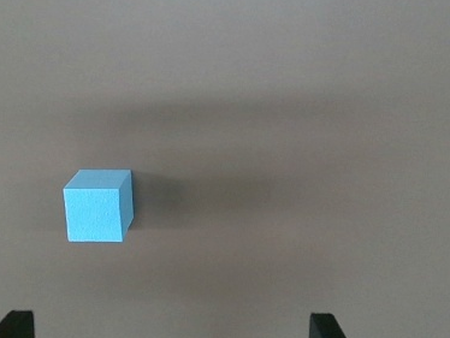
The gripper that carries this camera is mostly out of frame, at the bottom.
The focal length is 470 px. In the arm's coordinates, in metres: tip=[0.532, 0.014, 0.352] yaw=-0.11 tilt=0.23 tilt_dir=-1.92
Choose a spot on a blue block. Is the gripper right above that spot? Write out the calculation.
Blue block: pixel (99, 194)
Going straight down, the gripper lands at: (211, 99)
Error right in the image ≈ -0.114 m
Error up in the image ≈ -0.083 m
Image right, in the arm's axes = (cos(yaw), sin(yaw)) = (cos(-0.11), sin(-0.11)) = (0.994, -0.110)
Image up, in the arm's axes = (-sin(yaw), cos(yaw)) = (0.110, 0.994)
Move = error right × image right + error up × image up = -0.114 × (0.994, -0.110) + (-0.083) × (0.110, 0.994) = (-0.122, -0.070) m
Target = tip + move = (0.532, 0.014) + (-0.122, -0.070) = (0.410, -0.056) m
Distance to move = √((-0.122)² + (-0.070)²) = 0.141 m
Lined up (within 0.02 m)? 0.141 ≥ 0.02, so no
